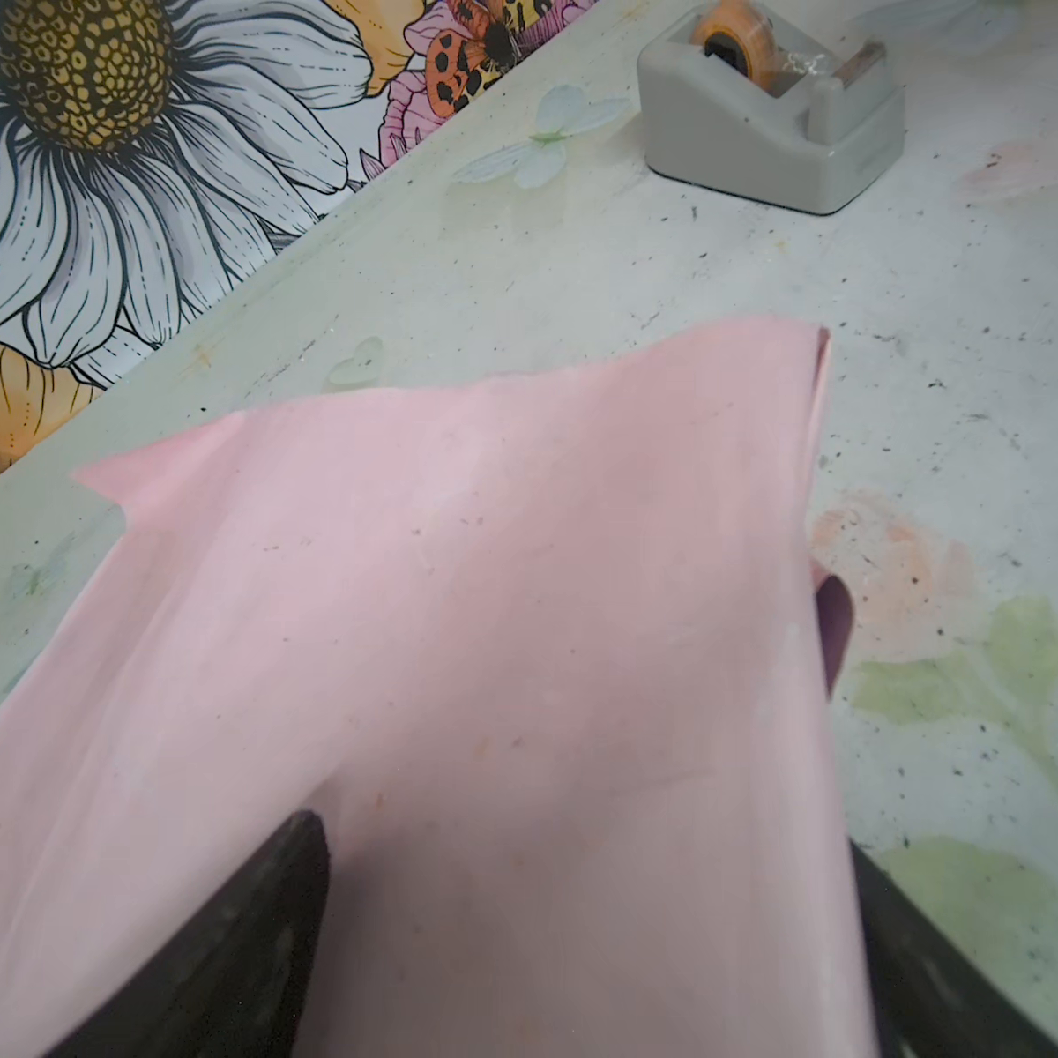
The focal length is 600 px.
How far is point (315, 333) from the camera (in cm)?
34.5
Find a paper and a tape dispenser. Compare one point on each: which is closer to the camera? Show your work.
Paper: at (467, 642), depth ≈ 10.7 cm
Tape dispenser: at (769, 137), depth ≈ 24.9 cm
Comparison: 10.7 < 24.9
Closer to the camera: paper
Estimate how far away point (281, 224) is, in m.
0.452
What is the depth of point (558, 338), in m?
0.271
